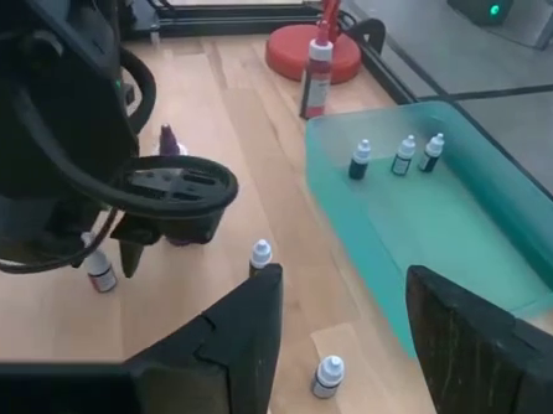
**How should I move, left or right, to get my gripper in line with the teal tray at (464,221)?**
Right.

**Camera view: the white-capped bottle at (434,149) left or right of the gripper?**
Right.

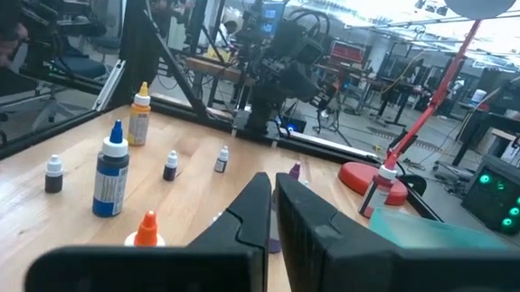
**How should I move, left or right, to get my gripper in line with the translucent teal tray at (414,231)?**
Right.

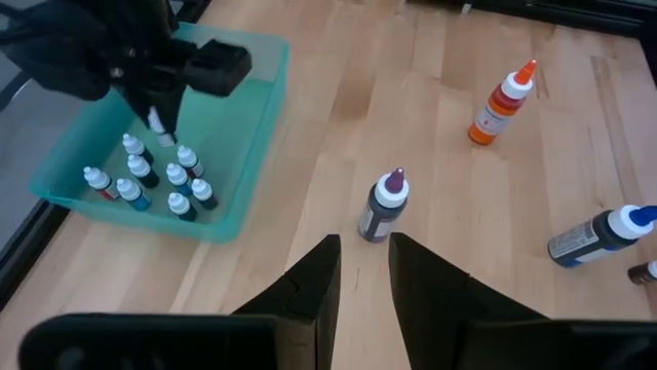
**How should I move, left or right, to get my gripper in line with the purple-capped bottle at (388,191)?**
Right.

